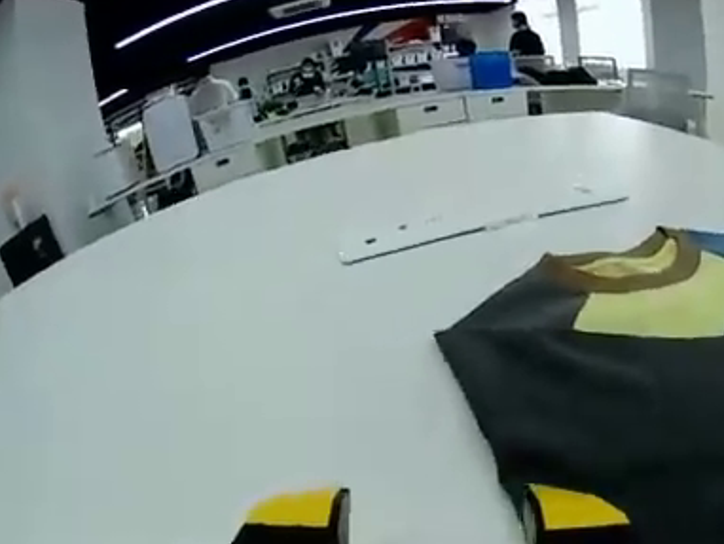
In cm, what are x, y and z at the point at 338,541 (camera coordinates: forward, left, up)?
(7.8, 0.8, -6.2)

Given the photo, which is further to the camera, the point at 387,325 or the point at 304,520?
the point at 387,325

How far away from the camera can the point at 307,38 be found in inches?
233.16

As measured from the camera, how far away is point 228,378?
0.769ft

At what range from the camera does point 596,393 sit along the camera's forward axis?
0.479 ft

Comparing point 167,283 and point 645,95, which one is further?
point 645,95

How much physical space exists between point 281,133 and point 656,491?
2.208m

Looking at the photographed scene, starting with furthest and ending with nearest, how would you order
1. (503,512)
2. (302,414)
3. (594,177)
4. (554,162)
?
(554,162)
(594,177)
(302,414)
(503,512)

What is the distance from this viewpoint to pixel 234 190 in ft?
2.562

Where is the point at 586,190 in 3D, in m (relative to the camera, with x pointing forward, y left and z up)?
(0.369, -0.231, 0.093)

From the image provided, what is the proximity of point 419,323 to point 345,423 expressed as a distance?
3.21 inches

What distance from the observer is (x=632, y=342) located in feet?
0.544

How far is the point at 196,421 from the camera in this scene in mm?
205

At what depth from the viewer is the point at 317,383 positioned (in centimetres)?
21.0

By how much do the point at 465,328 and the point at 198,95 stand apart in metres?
4.442

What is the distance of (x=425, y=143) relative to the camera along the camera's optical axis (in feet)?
2.419

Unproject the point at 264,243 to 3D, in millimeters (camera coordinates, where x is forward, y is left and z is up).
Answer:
(434, 108, 33)

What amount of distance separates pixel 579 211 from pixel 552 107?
3303mm

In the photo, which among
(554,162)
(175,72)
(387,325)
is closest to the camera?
(387,325)

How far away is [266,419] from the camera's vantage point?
0.194 meters

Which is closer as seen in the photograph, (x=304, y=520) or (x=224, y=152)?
(x=304, y=520)

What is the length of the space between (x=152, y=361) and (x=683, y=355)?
13.81 inches

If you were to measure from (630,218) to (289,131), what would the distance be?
1996 mm
